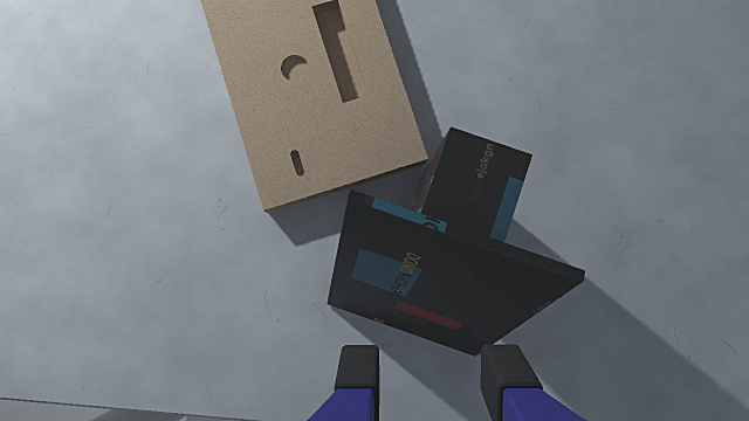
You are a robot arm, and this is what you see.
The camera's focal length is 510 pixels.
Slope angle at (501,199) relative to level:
0°
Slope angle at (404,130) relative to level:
0°
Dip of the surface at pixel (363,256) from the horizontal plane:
66°
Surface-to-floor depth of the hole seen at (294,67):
0.4cm
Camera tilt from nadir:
6°
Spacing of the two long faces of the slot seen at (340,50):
2.0cm
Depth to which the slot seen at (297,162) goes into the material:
0.7cm
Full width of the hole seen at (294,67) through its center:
2.0cm
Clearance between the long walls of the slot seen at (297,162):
0.6cm
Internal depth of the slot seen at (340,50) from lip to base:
1.4cm
